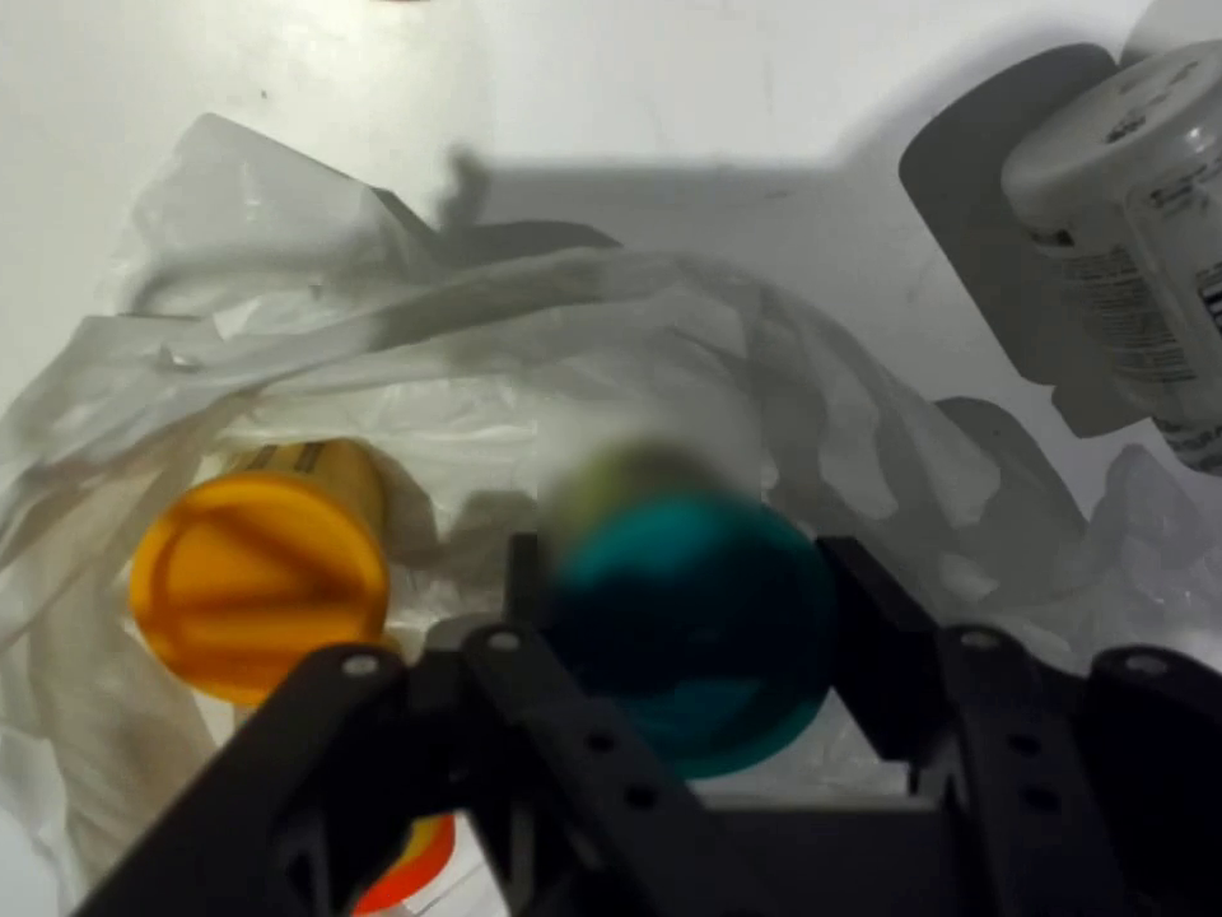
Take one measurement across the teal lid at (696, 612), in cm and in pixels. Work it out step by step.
Physical span ≈ 4.8 cm
Endpoints: (602, 527), (812, 718)
Span in the image = √((812 − 602)² + (718 − 527)²) = 284 px
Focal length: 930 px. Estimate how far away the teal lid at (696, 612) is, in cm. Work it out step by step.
Depth = focal length × physical span ÷ span in the image = 930 × 4.8 ÷ 284 = 15.7 cm
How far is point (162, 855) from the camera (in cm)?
8.6
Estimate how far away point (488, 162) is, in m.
0.211
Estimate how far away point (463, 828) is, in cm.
26.6
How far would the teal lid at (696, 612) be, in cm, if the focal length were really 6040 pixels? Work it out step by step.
Depth = focal length × physical span ÷ span in the image = 6040 × 4.8 ÷ 284 = 102.1 cm
